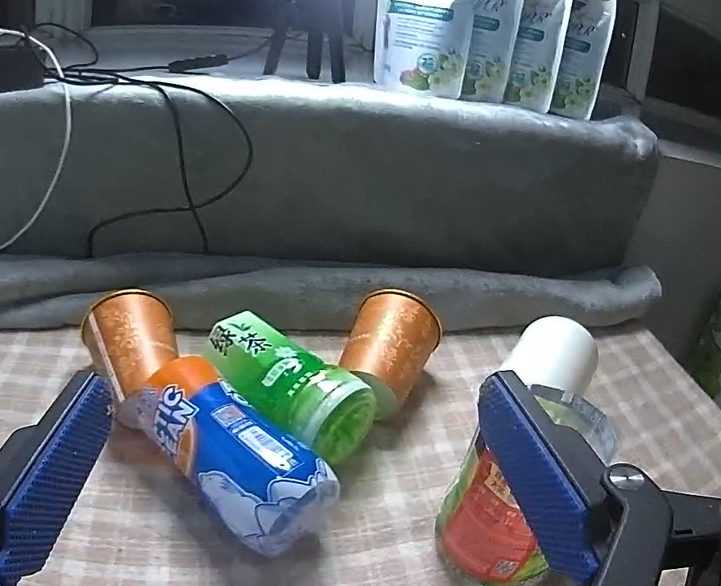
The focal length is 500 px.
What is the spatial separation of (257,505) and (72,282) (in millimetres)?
272

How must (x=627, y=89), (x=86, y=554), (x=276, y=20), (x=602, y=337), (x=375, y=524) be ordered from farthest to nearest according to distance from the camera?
1. (x=627, y=89)
2. (x=602, y=337)
3. (x=276, y=20)
4. (x=375, y=524)
5. (x=86, y=554)

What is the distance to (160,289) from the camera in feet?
1.305

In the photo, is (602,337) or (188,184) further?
(602,337)

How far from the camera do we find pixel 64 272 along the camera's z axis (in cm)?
37.4

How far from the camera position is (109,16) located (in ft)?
3.028

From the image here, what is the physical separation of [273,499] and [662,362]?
44.0 centimetres

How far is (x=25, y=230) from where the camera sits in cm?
37.5

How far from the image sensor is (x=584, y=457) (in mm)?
85

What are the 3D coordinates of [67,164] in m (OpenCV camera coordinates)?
(-0.247, -0.106, 0.356)

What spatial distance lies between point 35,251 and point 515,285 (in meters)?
0.462

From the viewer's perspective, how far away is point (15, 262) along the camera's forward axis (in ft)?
1.197

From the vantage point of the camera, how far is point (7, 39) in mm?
320

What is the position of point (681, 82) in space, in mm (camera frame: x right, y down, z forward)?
(1125, -662, 1320)

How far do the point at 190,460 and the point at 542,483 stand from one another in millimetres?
221

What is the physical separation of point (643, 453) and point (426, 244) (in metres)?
0.286

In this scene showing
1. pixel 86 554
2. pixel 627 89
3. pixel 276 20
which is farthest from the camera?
pixel 627 89

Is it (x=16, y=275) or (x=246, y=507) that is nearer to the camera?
(x=246, y=507)

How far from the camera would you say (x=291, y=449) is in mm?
255

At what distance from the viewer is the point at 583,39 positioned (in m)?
0.527

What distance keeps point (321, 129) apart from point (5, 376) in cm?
33.3

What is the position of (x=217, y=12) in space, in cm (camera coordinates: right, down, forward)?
(-32.6, -65.9, 99.7)

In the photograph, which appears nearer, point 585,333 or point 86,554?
point 86,554
